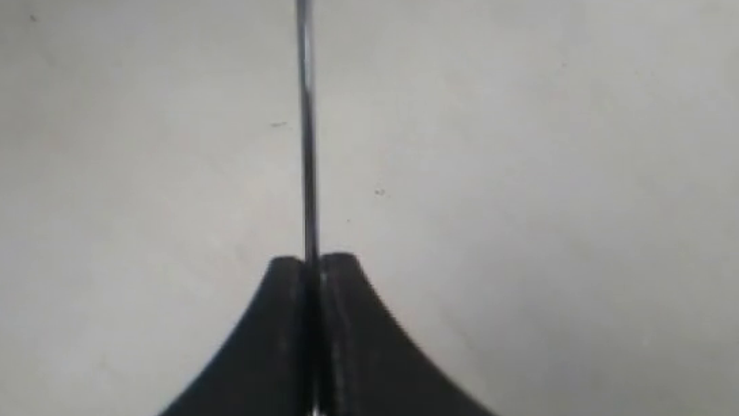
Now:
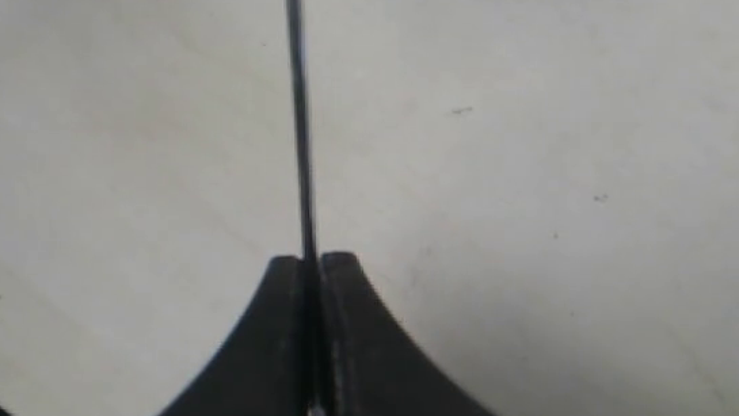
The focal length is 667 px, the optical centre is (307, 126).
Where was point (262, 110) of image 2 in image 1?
[114, 120]
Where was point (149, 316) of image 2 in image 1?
[12, 291]
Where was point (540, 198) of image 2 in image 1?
[335, 196]
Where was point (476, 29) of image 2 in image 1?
[287, 64]
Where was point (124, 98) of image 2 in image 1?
out of view
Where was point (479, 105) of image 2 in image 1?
[289, 123]
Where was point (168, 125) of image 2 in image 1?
[32, 129]
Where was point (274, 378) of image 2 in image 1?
on the gripper
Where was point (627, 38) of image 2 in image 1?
[396, 78]
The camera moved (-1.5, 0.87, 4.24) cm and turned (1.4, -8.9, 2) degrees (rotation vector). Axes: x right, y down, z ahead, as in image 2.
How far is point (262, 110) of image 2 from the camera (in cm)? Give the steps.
Same point in image 1: (114, 120)
Lens distortion: small
With the camera's turn undone = (114, 120) rotated by (-1.4, 8.9, -2) degrees = (222, 141)
Shift in x = 222 - 262 = -40 px
Pixels from centre = 222 - 307 = -85 px
Depth = (focal length * move right - pixels from centre * move ahead) / shift = (667 * (-1.5) - (-85) * 4.24) / (-40) = (-1000.5 - (-360.4)) / (-40) = -640.1 / (-40) = 16.0 cm
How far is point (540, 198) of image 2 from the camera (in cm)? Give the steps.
Same point in image 1: (335, 196)
Lens distortion: small
With the camera's turn undone = (335, 196) rotated by (-1.4, 8.9, -2) degrees = (443, 211)
Shift in x = 443 - 540 = -97 px
Pixels from centre = 443 - 307 = 136 px
Depth = (focal length * move right - pixels from centre * move ahead) / shift = (667 * (-1.5) - 136 * 4.24) / (-97) = (-1000.5 - 576.64) / (-97) = -1577.14 / (-97) = 16.3 cm
